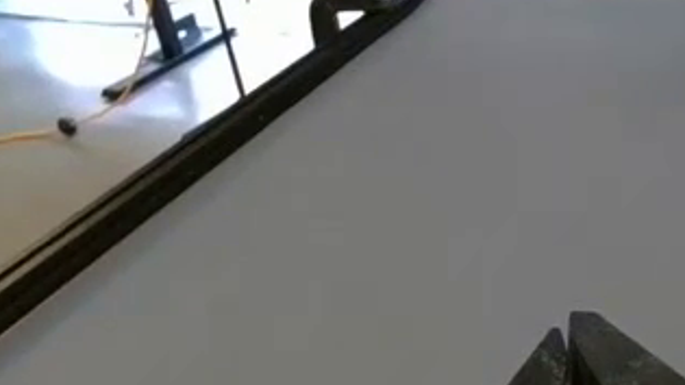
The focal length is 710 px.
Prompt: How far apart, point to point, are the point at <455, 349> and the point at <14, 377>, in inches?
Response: Approximately 7.9 in.

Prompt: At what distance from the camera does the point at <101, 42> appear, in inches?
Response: Approximately 141.5 in.

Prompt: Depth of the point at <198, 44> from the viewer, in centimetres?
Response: Approximately 330.8 cm.

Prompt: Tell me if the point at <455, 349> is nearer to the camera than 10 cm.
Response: No.

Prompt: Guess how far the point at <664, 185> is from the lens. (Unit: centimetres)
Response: Approximately 38.6 cm.

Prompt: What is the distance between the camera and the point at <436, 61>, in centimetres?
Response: Approximately 59.3 cm.

